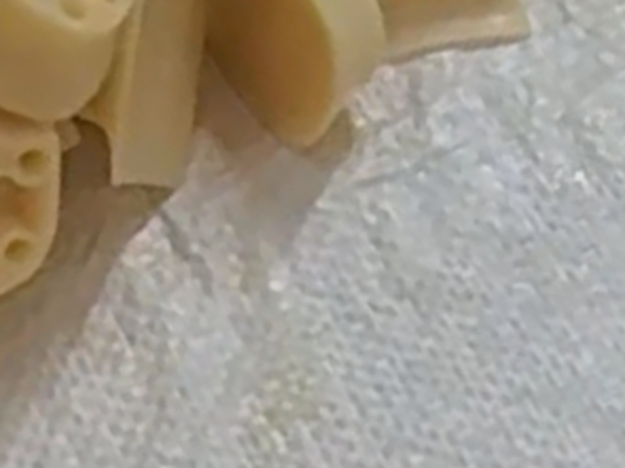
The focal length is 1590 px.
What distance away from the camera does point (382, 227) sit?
1.035ft

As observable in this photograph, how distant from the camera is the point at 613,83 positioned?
13.17 inches

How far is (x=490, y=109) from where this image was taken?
1.085ft

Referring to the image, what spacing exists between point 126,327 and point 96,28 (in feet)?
0.21

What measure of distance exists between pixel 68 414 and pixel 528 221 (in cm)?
9.8

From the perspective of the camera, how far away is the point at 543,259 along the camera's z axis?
0.31 metres

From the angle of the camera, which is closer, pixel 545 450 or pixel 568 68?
pixel 545 450

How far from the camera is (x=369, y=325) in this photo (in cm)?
30.4

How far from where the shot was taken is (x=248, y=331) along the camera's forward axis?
30.2cm

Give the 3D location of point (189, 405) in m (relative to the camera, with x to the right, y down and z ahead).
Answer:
(-0.023, 0.032, 0.294)

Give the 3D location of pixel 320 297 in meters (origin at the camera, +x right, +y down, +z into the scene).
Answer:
(0.002, 0.012, 0.307)

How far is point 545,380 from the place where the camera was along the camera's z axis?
298mm

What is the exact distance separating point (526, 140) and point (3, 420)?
0.391ft

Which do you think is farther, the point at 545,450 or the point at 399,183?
the point at 399,183

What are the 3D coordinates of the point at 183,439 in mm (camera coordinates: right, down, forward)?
(-24, 38, 290)

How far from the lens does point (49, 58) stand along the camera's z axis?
0.26 m

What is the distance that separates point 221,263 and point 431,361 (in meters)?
0.04

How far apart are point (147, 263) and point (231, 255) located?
0.054 ft

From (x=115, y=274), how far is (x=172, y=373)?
2.4cm

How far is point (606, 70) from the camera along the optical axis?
1.104ft
